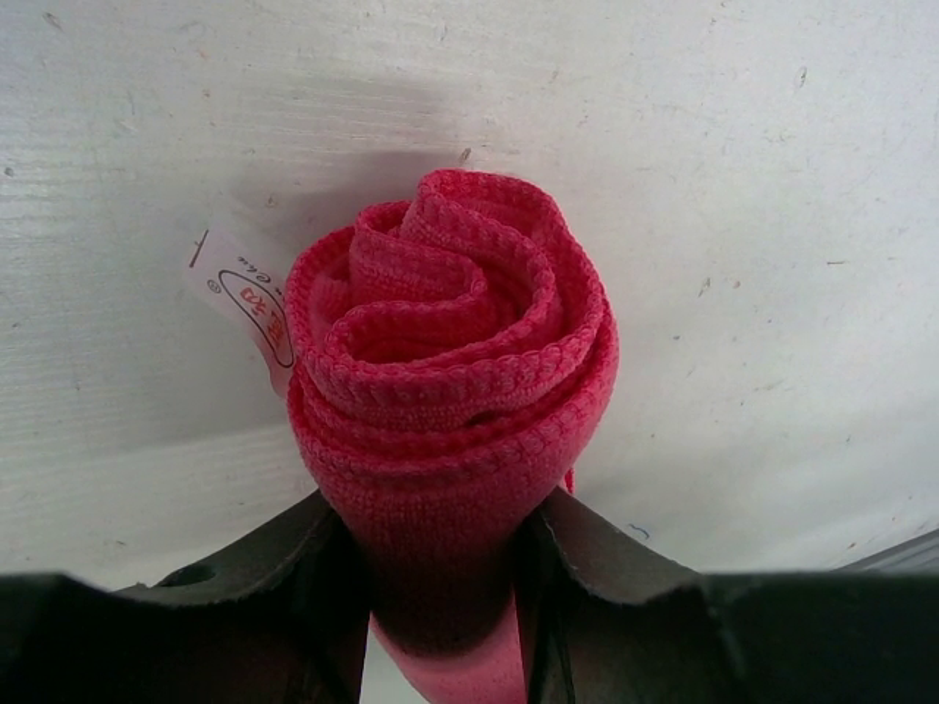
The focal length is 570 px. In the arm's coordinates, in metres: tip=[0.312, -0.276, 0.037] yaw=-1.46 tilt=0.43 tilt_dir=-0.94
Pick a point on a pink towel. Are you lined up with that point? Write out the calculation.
Pink towel: at (448, 368)
Where the gripper would land: (417, 391)
Gap right in the image ~ -0.011 m, ignoring height (the point only appears right of the landing spot because of the viewpoint)
Gap up in the image ~ 0.056 m
Image right, in the arm's axes = (cos(yaw), sin(yaw)) = (cos(-1.46), sin(-1.46)) = (0.111, -0.994)
Image up, in the arm's axes = (-sin(yaw), cos(yaw)) = (0.994, 0.111)
Move = gap right * image right + gap up * image up = -0.011 * (0.111, -0.994) + 0.056 * (0.994, 0.111) = (0.054, 0.017) m
Target = tip + move = (0.312, -0.276) + (0.054, 0.017) = (0.366, -0.259) m
Distance to move = sqrt(0.054**2 + 0.017**2) = 0.057 m
Lined up (within 0.02 m)? 0.057 >= 0.02, so no
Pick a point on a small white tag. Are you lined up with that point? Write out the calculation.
Small white tag: at (242, 301)
Where the gripper would land: (417, 391)
Gap right in the image ~ -0.040 m
Gap up in the image ~ 0.040 m
Image right, in the arm's axes = (cos(yaw), sin(yaw)) = (cos(-1.46), sin(-1.46)) = (0.111, -0.994)
Image up, in the arm's axes = (-sin(yaw), cos(yaw)) = (0.994, 0.111)
Move = gap right * image right + gap up * image up = -0.040 * (0.111, -0.994) + 0.040 * (0.994, 0.111) = (0.035, 0.044) m
Target = tip + move = (0.312, -0.276) + (0.035, 0.044) = (0.347, -0.232) m
Distance to move = sqrt(0.035**2 + 0.044**2) = 0.056 m
Lined up (within 0.02 m)? 0.056 >= 0.02, so no
